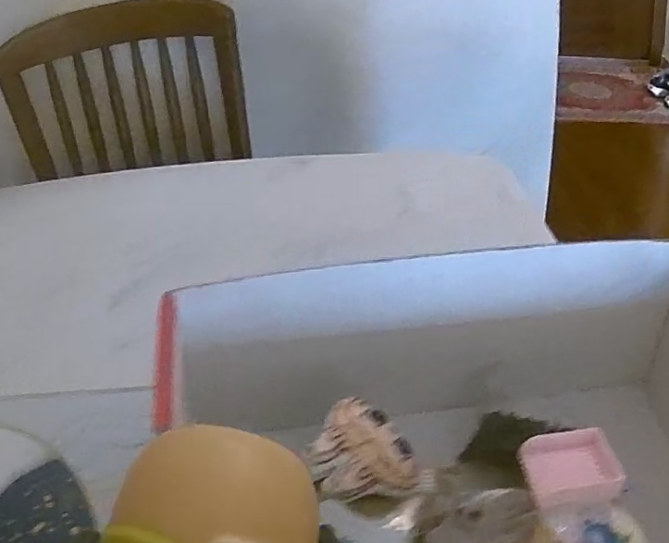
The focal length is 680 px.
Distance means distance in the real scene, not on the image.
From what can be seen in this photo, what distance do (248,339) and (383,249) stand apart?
204 millimetres

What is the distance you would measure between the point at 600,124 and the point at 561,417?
7.503 feet

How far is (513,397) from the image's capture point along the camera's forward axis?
15.42 inches

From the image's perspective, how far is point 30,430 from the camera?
15.61 inches

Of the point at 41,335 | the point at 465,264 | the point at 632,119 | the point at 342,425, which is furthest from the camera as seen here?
the point at 632,119

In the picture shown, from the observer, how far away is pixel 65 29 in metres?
1.120

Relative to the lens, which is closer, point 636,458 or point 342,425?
point 342,425

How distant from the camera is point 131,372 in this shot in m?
0.434

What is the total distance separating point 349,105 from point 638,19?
2141 mm

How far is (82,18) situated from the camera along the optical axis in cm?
111.8

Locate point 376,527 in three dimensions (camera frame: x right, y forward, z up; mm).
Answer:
(19, 268, -103)

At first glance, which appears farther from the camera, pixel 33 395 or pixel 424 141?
pixel 424 141

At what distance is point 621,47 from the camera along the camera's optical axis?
2823mm

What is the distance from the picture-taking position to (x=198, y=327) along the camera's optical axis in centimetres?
33.3

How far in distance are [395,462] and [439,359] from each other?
0.086m

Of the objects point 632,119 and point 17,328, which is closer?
point 17,328

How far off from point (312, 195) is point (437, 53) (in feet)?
2.554

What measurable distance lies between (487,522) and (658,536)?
0.100m

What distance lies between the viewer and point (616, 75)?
272.9 centimetres

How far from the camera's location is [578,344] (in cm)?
37.3

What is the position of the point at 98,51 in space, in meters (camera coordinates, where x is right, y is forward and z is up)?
(-0.417, 1.188, 0.423)

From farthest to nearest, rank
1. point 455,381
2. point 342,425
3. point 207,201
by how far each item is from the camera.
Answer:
point 207,201
point 455,381
point 342,425

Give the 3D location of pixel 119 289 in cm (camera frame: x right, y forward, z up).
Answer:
(-16.2, 50.7, -1.1)
